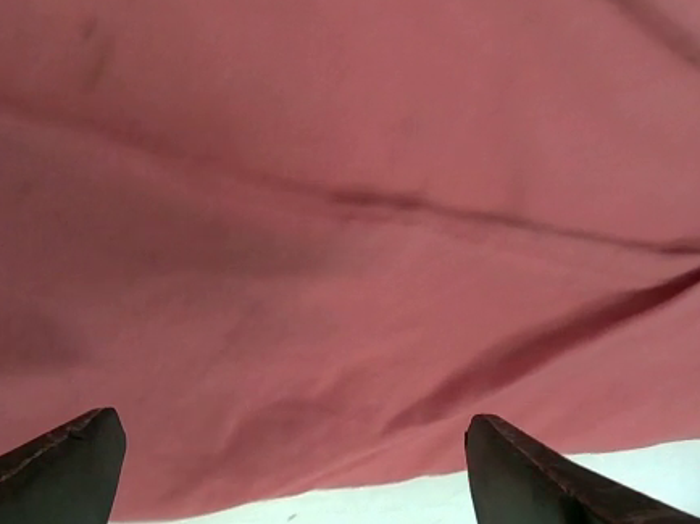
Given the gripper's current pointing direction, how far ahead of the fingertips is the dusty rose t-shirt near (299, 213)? roughly 2.4 inches
